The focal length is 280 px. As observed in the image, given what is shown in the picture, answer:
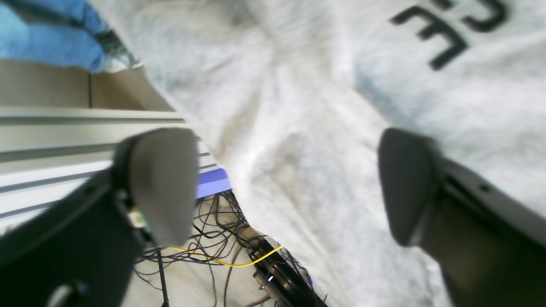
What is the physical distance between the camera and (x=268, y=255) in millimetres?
1072

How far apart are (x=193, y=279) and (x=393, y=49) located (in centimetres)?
135.0

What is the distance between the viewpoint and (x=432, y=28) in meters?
0.15

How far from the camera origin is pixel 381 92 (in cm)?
16.5

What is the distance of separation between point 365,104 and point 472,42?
0.210 feet

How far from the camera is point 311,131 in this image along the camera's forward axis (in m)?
0.18

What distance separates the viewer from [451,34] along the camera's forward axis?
152 mm

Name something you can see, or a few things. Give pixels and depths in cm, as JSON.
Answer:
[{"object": "aluminium rail", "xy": [34, 131], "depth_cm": 19.8}]

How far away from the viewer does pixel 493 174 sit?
143 mm

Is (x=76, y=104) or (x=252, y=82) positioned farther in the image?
(x=76, y=104)

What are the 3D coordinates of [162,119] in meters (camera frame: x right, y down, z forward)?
(-0.116, -0.035, 0.302)

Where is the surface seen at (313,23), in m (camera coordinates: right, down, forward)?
(0.025, -0.078, 0.170)

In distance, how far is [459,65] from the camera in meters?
0.15

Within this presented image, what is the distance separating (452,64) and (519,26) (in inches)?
1.42

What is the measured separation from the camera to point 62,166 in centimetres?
19.1

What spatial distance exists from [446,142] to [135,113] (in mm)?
270

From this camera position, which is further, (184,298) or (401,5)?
(184,298)

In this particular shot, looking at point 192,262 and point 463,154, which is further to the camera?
point 192,262
